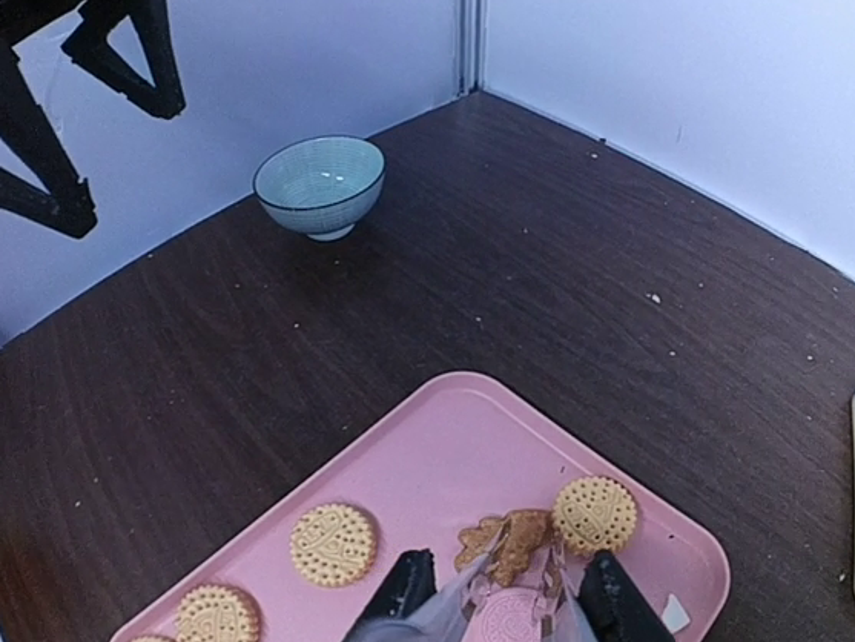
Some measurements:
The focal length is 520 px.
To nudge the tan cookie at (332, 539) with the gripper, which way should the gripper head, left or right, from the camera's view? Format: JSON Answer: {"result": "left"}
As the camera sees it, are both 'the gripper isn't left of the tan cookie' and 'the tan cookie isn't right of the gripper' true? Format: JSON Answer: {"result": "yes"}
